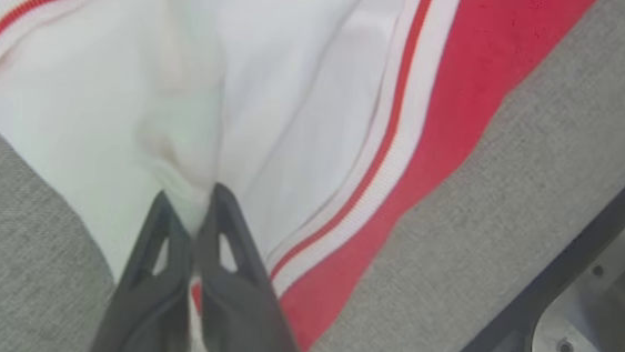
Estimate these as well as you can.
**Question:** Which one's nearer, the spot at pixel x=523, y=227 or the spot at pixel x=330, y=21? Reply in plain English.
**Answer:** In the comparison between the spot at pixel x=523, y=227 and the spot at pixel x=330, y=21, the closer to the camera is the spot at pixel x=330, y=21.

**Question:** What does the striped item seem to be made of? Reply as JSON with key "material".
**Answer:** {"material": "fabric"}

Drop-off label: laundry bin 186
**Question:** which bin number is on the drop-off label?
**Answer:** Bin 186

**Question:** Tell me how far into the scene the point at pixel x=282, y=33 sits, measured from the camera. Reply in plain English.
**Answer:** The point at pixel x=282, y=33 sits 16.1 cm from the camera.

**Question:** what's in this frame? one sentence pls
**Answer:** A dark two-fingered gripper is pinching a white and red piece of fabric above a gray surface.

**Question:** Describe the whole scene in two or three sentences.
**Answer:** A close-up shows a dark gripper holding a bunched-up fold of white fabric. The cloth also has a red section and red and white striped trim, and it lies over a gray textured surface. A dark edge and a grayish part with round details show at the lower right.

